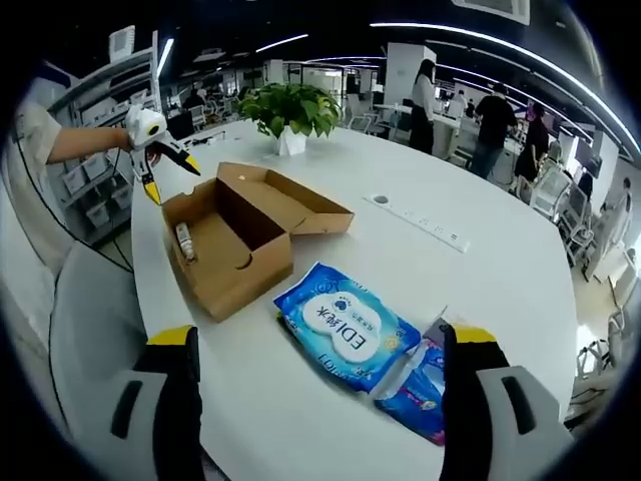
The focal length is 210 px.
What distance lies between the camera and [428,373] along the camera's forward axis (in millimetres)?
171

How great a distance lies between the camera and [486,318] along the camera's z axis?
0.863 feet

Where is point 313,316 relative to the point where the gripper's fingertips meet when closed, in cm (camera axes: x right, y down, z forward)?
(-2.0, 4.7, 13.1)

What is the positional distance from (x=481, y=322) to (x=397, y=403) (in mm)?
214

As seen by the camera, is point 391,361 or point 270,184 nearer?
point 391,361

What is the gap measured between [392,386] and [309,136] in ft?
3.56

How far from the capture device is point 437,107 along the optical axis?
3925 millimetres

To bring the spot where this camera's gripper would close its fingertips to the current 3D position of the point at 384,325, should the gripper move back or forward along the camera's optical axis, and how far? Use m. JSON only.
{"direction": "forward", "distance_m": 0.111}

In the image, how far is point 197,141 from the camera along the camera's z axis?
1.09 metres

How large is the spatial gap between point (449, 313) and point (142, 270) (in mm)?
570

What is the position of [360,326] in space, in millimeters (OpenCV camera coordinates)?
(48, 110, 241)

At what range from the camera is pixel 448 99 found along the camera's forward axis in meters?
3.80

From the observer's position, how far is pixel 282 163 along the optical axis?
28.40 inches

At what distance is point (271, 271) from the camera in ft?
1.00

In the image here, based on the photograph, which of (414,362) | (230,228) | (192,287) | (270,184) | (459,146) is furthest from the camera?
(459,146)

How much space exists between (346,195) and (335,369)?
43.2cm

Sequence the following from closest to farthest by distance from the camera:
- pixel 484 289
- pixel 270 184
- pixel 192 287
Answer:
pixel 192 287 < pixel 484 289 < pixel 270 184

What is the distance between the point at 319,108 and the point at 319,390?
763 millimetres

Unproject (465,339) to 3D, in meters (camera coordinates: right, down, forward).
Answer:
(0.073, 0.052, 0.079)

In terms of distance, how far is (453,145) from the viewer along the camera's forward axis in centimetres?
239.6

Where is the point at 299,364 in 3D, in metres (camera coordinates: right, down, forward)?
(-0.027, 0.165, 0.236)

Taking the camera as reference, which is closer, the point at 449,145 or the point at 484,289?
the point at 484,289

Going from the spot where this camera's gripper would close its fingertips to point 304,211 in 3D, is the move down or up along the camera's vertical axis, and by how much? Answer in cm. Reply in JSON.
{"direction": "up", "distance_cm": 11.0}

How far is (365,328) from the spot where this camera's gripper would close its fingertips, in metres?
0.13

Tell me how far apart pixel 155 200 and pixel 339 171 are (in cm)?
53.6

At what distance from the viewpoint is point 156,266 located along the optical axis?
350 mm

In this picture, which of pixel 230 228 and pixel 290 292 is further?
pixel 230 228
